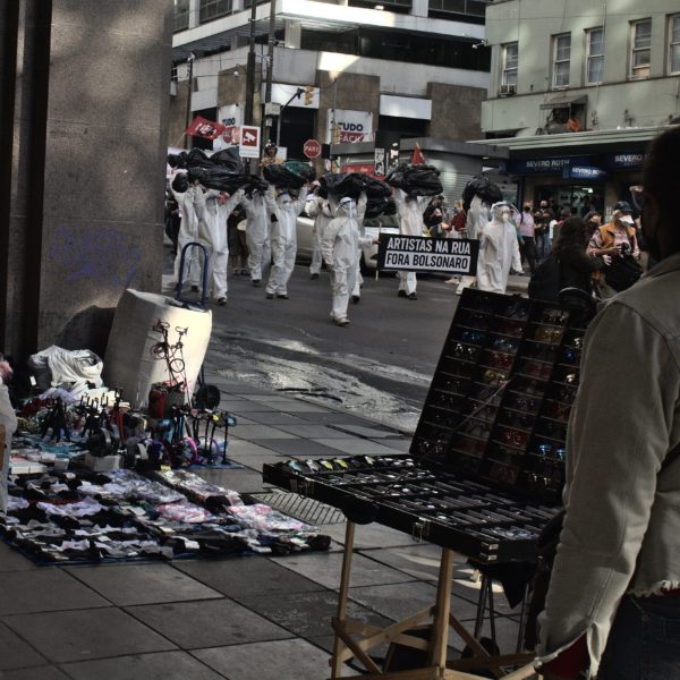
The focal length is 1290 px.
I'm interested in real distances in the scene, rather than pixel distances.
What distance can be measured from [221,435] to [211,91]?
55.5 metres

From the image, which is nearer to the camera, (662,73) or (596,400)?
(596,400)

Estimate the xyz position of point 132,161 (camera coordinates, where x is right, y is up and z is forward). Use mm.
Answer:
(-1717, 1474, 10648)

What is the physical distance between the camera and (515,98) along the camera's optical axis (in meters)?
43.0

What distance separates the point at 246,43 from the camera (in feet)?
207

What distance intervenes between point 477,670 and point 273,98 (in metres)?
55.3

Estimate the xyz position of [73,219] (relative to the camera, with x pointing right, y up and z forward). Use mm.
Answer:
(-2165, 979, 10461)

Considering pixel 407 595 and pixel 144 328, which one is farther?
pixel 144 328

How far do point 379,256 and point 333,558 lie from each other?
3.38 m

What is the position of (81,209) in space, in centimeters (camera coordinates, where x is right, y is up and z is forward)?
(-210, 106, 1048)

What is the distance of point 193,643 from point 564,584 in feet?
9.56

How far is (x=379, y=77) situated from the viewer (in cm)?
6022

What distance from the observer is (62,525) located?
6695 mm

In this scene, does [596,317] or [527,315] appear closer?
[596,317]

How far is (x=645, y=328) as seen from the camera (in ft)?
8.00

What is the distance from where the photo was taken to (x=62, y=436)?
9.05m

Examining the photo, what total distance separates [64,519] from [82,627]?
1.66 metres

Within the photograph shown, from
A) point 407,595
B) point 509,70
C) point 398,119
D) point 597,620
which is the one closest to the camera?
point 597,620

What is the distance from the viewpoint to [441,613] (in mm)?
3926

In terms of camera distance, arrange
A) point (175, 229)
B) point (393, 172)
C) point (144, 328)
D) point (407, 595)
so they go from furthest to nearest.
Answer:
1. point (175, 229)
2. point (393, 172)
3. point (144, 328)
4. point (407, 595)

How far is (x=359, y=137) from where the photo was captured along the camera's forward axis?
59.2 m

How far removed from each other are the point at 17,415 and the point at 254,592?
417 centimetres

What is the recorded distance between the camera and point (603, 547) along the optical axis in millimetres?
2438
